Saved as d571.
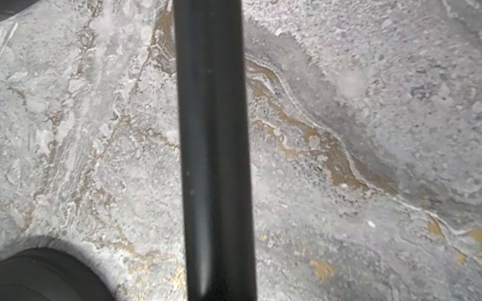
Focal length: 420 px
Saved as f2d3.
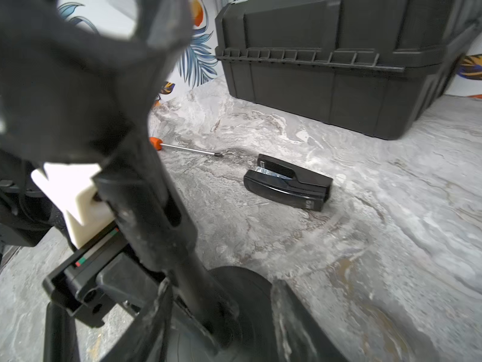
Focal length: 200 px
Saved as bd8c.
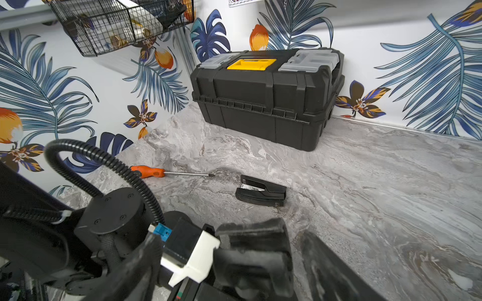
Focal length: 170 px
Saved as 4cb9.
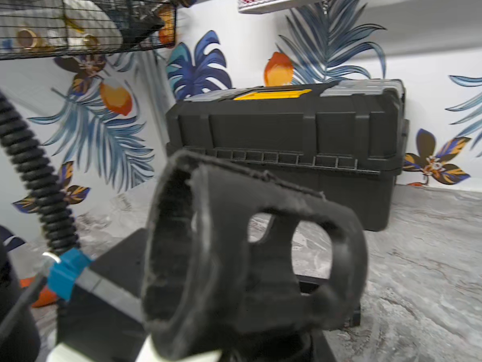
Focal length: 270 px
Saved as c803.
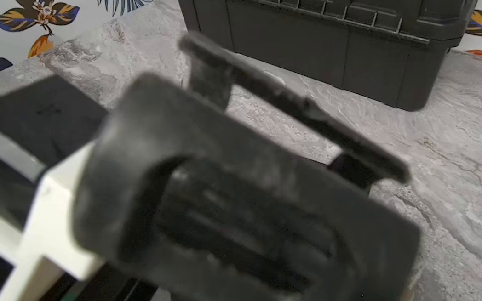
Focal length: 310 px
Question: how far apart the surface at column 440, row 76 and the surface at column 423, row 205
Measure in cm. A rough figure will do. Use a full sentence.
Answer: The vector from the surface at column 440, row 76 to the surface at column 423, row 205 has a length of 22 cm.

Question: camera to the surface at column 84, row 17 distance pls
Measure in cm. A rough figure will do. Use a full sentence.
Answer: In this image, the depth of the surface at column 84, row 17 is roughly 67 cm.

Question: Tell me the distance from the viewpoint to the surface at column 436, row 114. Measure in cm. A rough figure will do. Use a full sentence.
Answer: The distance between the camera and the surface at column 436, row 114 comes out to 35 cm.

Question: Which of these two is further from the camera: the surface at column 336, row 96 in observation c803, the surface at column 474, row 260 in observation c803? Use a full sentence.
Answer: Of the surface at column 336, row 96 in observation c803 and the surface at column 474, row 260 in observation c803, the more remote from the camera is the surface at column 336, row 96 in observation c803.

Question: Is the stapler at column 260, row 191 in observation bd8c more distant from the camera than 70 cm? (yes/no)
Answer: no

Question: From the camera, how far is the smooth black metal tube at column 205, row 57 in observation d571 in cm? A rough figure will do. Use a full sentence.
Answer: The smooth black metal tube at column 205, row 57 in observation d571 is at a depth of 8 cm.

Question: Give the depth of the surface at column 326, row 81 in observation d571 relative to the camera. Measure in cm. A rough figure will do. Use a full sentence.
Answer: The range from the camera to the surface at column 326, row 81 in observation d571 is 18 cm.

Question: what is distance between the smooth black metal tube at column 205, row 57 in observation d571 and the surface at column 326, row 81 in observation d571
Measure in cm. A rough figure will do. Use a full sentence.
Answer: The straight-line distance between the smooth black metal tube at column 205, row 57 in observation d571 and the surface at column 326, row 81 in observation d571 is 11 cm.

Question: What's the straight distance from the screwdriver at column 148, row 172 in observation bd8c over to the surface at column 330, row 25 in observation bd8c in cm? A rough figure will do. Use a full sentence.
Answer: From the screwdriver at column 148, row 172 in observation bd8c to the surface at column 330, row 25 in observation bd8c it is 60 cm.

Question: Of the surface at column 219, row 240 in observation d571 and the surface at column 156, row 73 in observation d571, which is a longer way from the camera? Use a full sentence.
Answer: Comparing the surface at column 219, row 240 in observation d571 with the surface at column 156, row 73 in observation d571, the object at greater depth is the surface at column 156, row 73 in observation d571.

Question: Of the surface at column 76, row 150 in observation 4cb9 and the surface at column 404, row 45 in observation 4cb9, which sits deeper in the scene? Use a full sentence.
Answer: Out of the surface at column 76, row 150 in observation 4cb9 and the surface at column 404, row 45 in observation 4cb9, the one further from the camera is the surface at column 76, row 150 in observation 4cb9.

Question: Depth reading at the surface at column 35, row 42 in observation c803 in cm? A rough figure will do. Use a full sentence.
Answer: The surface at column 35, row 42 in observation c803 has a depth from the camera of 63 cm.

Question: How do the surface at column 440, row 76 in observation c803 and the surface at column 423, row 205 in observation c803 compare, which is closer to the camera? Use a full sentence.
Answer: Between the surface at column 423, row 205 in observation c803 and the surface at column 440, row 76 in observation c803, the nearer to the camera turns out to be the surface at column 423, row 205 in observation c803.

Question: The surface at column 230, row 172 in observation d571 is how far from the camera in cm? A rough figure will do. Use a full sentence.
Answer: The distance between the camera and the surface at column 230, row 172 in observation d571 comes out to 8 cm.

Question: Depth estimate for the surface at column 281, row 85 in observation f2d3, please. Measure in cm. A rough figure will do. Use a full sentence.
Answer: The distance between the lens and the surface at column 281, row 85 in observation f2d3 is 40 cm.

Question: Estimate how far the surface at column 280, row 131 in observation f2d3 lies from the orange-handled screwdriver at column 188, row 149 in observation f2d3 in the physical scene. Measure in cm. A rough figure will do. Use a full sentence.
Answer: A straight line from the orange-handled screwdriver at column 188, row 149 in observation f2d3 to the surface at column 280, row 131 in observation f2d3 would be 18 cm long.

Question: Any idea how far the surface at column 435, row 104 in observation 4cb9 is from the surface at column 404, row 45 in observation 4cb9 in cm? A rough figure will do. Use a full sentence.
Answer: The 3D distance between the surface at column 435, row 104 in observation 4cb9 and the surface at column 404, row 45 in observation 4cb9 comes to 11 cm.

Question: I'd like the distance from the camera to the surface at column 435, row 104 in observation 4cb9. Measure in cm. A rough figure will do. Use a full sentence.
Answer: The range from the camera to the surface at column 435, row 104 in observation 4cb9 is 44 cm.

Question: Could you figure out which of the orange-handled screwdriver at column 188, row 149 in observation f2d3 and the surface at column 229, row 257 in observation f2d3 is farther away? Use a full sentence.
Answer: Of the orange-handled screwdriver at column 188, row 149 in observation f2d3 and the surface at column 229, row 257 in observation f2d3, the one sitting further away is the orange-handled screwdriver at column 188, row 149 in observation f2d3.

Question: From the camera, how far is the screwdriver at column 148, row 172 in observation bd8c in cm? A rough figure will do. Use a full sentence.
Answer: The camera sees the screwdriver at column 148, row 172 in observation bd8c at a depth of 48 cm.

